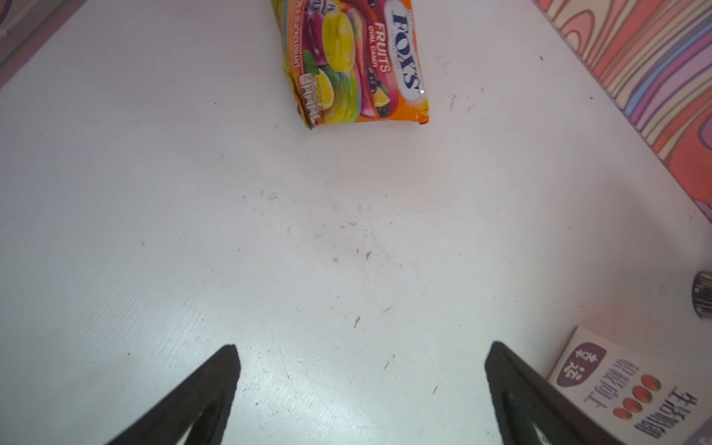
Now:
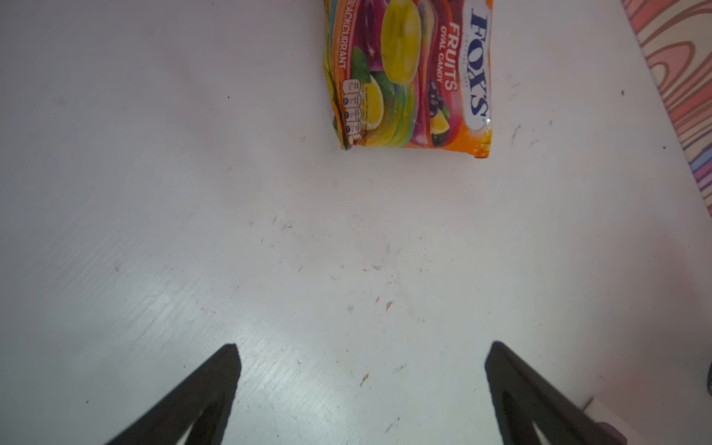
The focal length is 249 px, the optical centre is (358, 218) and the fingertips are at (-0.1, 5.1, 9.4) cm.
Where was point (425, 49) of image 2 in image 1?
[359, 44]
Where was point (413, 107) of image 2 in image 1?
[356, 87]
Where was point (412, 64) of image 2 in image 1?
[350, 56]
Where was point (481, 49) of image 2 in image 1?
[406, 39]
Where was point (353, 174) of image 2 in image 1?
[321, 150]
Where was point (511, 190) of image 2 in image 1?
[457, 147]
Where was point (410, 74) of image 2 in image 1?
[350, 63]
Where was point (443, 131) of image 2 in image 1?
[385, 104]
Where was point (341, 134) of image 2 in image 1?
[304, 117]
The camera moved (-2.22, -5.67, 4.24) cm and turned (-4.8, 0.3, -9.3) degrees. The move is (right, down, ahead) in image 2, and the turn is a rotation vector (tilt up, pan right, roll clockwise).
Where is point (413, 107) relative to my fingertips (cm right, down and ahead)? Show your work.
In image 1: (356, 87)
Lens distortion: small, but non-square pixels can throw off triangulation
Estimated depth ≈ 17.9 cm
Right of the camera ≈ 3.9 cm
Down from the camera ≈ -7.5 cm
Offset = (right, down, depth) − fingertips = (3.9, -7.5, 17.9) − (-0.1, 5.1, 9.4) = (4.0, -12.6, 8.5) cm
Between the fingers? no
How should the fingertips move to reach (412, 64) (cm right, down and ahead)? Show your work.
In image 1: (350, 56)
Lens distortion: small, but non-square pixels can throw off triangulation
Estimated depth ≈ 17.3 cm
Right of the camera ≈ 3.8 cm
Down from the camera ≈ -10.0 cm
Offset = (right, down, depth) − fingertips = (3.8, -10.0, 17.3) − (-0.1, 5.1, 9.4) = (3.9, -15.1, 7.9) cm
Between the fingers? no
